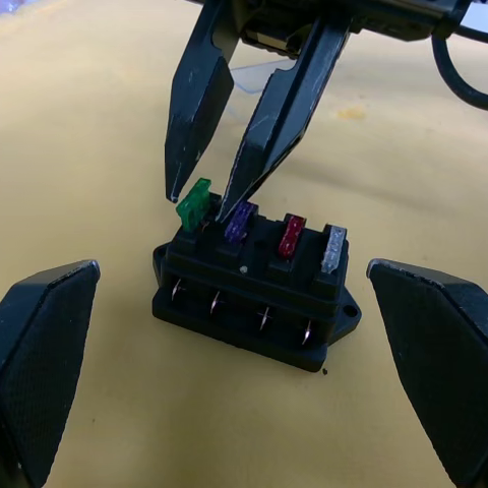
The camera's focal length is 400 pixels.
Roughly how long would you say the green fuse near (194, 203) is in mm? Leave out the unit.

17

